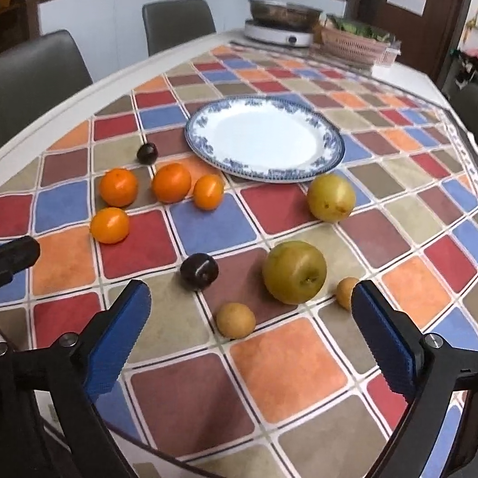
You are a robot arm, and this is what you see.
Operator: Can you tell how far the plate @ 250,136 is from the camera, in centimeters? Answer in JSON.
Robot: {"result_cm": 37.3}
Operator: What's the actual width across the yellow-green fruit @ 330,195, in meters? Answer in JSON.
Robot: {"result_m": 0.046}
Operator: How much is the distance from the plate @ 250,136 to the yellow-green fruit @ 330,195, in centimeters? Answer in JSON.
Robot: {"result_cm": 16.6}
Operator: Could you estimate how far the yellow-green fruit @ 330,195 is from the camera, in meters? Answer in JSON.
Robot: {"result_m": 0.250}
